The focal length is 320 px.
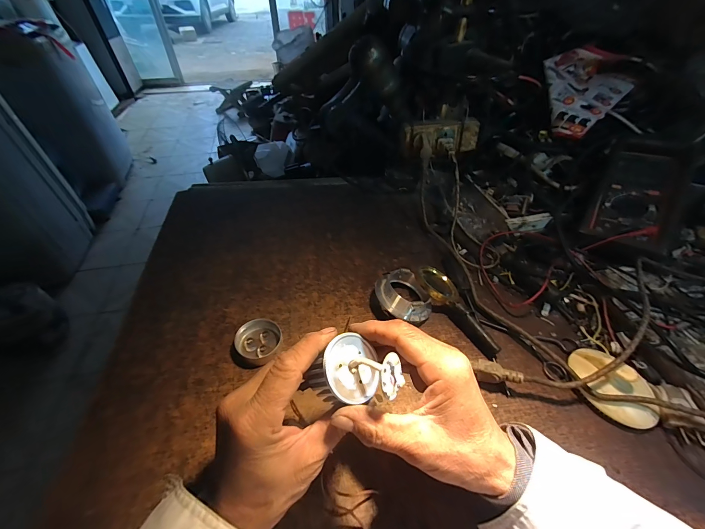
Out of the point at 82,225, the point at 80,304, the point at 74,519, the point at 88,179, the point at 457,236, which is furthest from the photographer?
the point at 88,179

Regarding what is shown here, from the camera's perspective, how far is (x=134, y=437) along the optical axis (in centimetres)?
31.2

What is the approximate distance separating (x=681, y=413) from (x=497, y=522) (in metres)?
0.267

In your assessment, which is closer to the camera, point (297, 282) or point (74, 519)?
point (74, 519)

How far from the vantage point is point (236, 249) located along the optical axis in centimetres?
50.4

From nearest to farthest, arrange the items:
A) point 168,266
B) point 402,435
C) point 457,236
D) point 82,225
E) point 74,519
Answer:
point 402,435, point 74,519, point 168,266, point 457,236, point 82,225

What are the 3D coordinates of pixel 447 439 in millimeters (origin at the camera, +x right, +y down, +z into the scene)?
(64, 117, 212)

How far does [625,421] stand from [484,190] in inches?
15.86

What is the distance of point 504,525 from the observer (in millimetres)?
221

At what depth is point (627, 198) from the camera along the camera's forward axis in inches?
19.63

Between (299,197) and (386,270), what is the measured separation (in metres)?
0.250

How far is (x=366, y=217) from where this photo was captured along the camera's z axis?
0.579m

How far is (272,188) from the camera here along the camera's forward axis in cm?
64.9

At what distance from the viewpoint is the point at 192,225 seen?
539 millimetres

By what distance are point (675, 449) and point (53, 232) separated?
193.2 centimetres

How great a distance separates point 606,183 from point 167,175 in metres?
2.361

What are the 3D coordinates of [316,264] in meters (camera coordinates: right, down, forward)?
(-0.056, 0.000, 0.489)

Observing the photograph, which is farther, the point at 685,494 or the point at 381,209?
the point at 381,209

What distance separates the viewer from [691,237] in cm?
53.6

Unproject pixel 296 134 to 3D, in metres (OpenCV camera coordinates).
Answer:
(-0.350, -0.820, 1.992)

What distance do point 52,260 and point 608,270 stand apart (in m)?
1.870

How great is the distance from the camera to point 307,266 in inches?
19.16

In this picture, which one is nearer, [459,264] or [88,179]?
[459,264]
